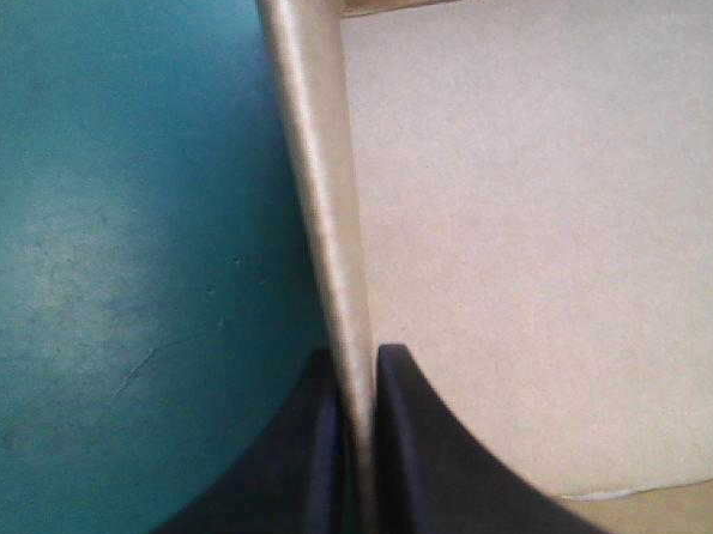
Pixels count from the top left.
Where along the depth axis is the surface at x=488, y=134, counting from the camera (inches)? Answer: approximately 7.2 in
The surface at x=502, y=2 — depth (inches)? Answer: approximately 6.9 in
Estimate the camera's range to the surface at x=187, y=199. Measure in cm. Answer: approximately 17.7 cm
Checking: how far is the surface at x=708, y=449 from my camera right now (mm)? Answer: approximately 211 mm
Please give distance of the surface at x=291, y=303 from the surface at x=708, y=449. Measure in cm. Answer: approximately 15.3 cm
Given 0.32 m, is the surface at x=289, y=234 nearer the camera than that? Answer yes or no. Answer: yes
